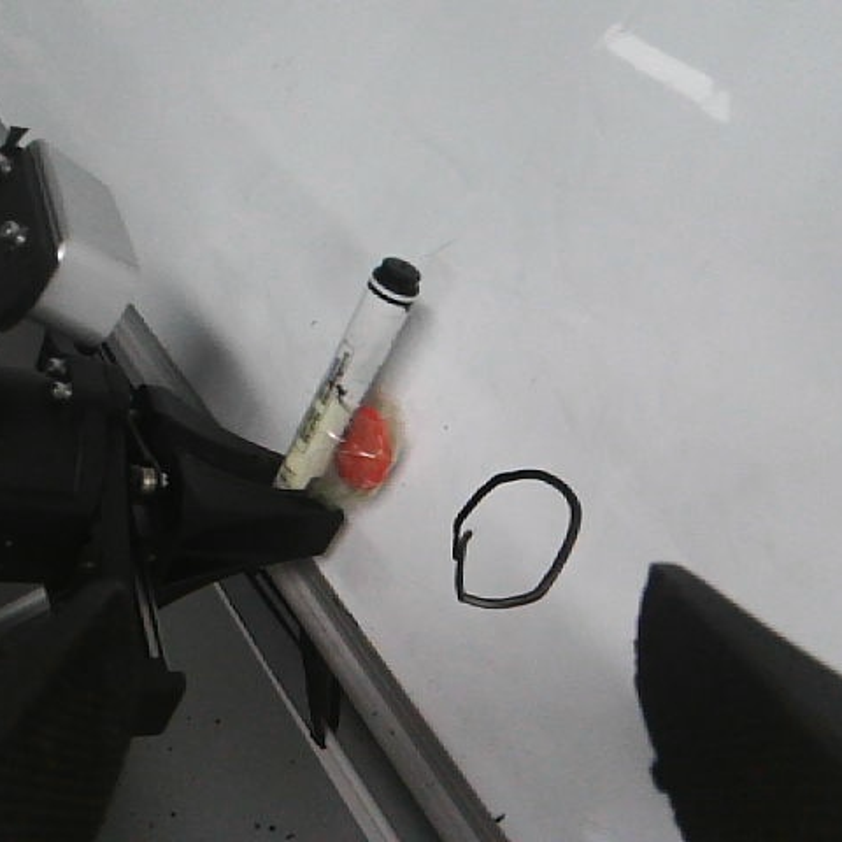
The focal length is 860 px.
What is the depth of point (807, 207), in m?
0.20
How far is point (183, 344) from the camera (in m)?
0.38
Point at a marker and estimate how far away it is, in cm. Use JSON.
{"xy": [379, 314], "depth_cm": 25.6}
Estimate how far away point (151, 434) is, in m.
0.27
